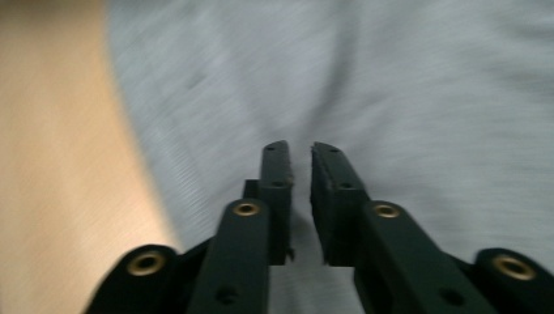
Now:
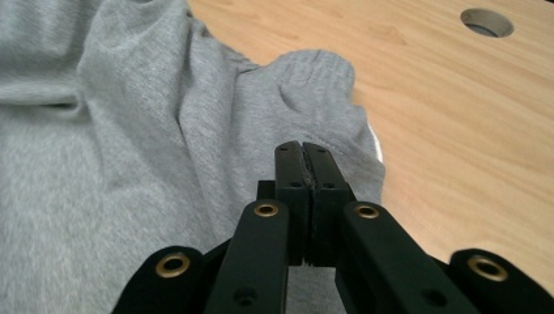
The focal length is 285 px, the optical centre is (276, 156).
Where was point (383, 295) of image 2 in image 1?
on the gripper
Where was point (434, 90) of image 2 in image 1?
out of view
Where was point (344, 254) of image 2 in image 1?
on the gripper
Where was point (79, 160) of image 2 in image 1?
[289, 63]
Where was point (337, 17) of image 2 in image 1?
out of view
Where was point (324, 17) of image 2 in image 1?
out of view
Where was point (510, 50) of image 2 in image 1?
out of view
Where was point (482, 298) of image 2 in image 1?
on the gripper
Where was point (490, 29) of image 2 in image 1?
out of view
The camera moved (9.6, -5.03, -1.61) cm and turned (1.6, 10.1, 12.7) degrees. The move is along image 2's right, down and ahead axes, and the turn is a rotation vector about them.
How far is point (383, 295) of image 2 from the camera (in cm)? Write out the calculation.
In image 1: it moves with the camera, so can't triangulate
Depth ~ 5.3 cm
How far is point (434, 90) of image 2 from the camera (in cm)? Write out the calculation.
In image 1: out of view, so can't triangulate
Depth ~ 22.7 cm
